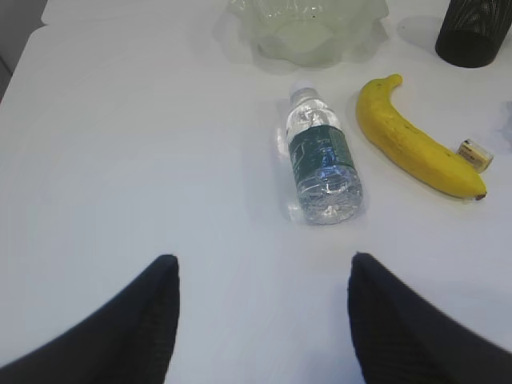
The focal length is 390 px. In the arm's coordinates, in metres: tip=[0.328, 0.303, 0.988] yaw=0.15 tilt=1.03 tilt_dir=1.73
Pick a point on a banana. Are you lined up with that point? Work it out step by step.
Banana: at (417, 142)
Going straight down, the gripper lands: below the image
Gap right in the image: about 0.157 m
Gap up in the image: about 0.227 m
Image right, in the arm's axes = (cos(yaw), sin(yaw)) = (cos(0.15), sin(0.15)) = (0.989, 0.149)
Image up, in the arm's axes = (-sin(yaw), cos(yaw)) = (-0.149, 0.989)
Move = gap right * image right + gap up * image up = 0.157 * (0.989, 0.149) + 0.227 * (-0.149, 0.989) = (0.121, 0.248) m
Goal = tip + move = (0.328, 0.303) + (0.121, 0.248) = (0.449, 0.551) m
Distance to move = sqrt(0.121^2 + 0.248^2) = 0.276 m
Lined up (within 0.02 m)? 0.276 >= 0.02, so no
